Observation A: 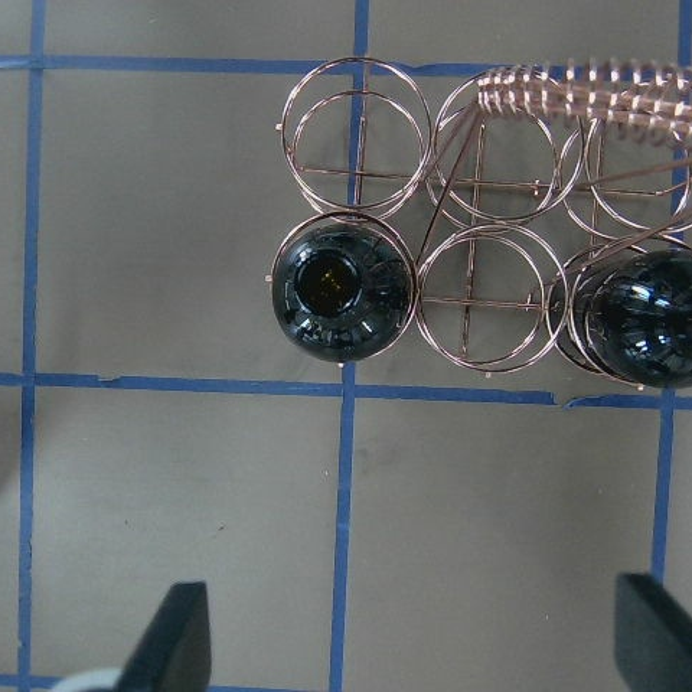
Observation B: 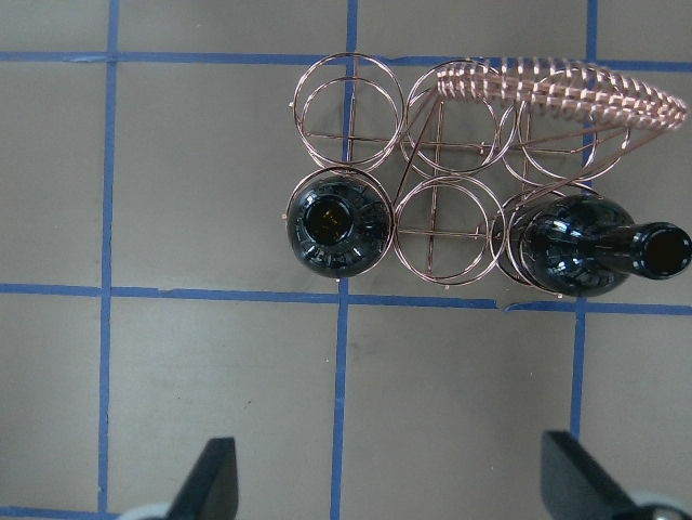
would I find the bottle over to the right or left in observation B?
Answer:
right
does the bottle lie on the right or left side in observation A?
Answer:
right
